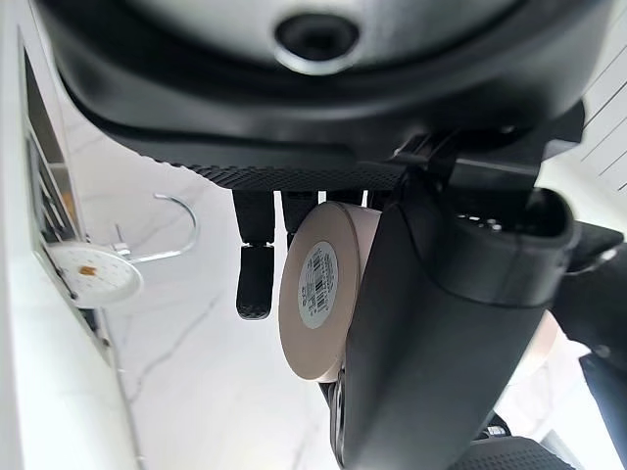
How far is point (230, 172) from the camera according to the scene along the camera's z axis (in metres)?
0.089

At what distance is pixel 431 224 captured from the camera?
53 millimetres

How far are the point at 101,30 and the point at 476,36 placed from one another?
0.050 meters

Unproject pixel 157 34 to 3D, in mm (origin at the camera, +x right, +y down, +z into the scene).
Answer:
(-23, -29, 40)

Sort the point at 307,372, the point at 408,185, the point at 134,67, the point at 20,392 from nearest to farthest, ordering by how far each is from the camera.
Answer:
the point at 134,67 → the point at 408,185 → the point at 307,372 → the point at 20,392

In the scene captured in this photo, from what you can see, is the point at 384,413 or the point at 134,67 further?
the point at 384,413

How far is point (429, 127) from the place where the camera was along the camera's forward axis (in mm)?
50

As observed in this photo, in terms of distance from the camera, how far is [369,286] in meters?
0.071

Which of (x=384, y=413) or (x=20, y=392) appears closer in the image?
(x=384, y=413)

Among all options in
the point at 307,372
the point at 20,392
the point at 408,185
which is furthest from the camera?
the point at 20,392

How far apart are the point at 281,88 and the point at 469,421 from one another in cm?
7.6

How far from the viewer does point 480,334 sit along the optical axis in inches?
2.17

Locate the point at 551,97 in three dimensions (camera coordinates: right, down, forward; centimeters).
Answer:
(3.5, -2.3, 4.6)

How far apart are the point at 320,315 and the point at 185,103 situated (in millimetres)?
76

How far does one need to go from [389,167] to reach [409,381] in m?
0.050

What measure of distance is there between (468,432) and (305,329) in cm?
6.0

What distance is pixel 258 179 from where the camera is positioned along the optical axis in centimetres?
9.5

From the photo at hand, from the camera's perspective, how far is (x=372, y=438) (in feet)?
0.235

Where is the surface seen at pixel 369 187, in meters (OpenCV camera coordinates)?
(0.014, -0.020, 0.098)

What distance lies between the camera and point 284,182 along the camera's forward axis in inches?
3.86

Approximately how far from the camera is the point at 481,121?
0.160 feet

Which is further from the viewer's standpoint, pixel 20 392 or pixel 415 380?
pixel 20 392
